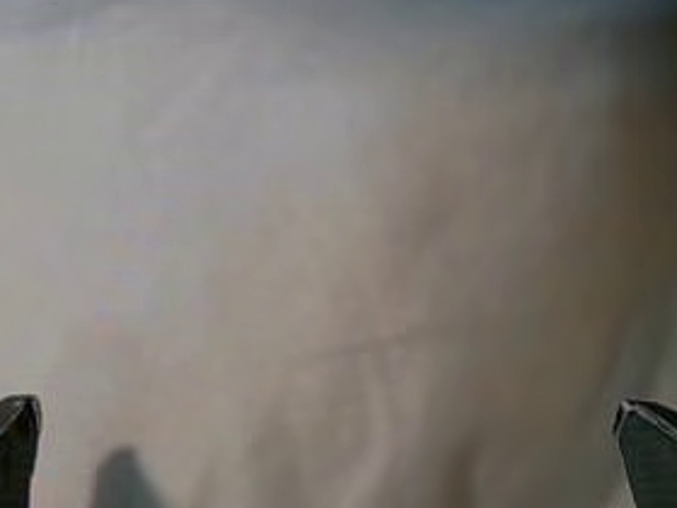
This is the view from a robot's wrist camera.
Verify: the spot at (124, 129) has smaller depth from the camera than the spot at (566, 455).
no
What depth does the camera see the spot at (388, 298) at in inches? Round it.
5 inches
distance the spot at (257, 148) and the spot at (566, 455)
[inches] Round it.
2 inches
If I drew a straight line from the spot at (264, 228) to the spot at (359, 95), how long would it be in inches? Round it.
1 inch
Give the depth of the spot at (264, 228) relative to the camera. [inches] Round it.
5 inches
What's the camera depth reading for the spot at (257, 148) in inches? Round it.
5 inches
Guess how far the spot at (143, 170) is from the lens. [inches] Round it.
6 inches
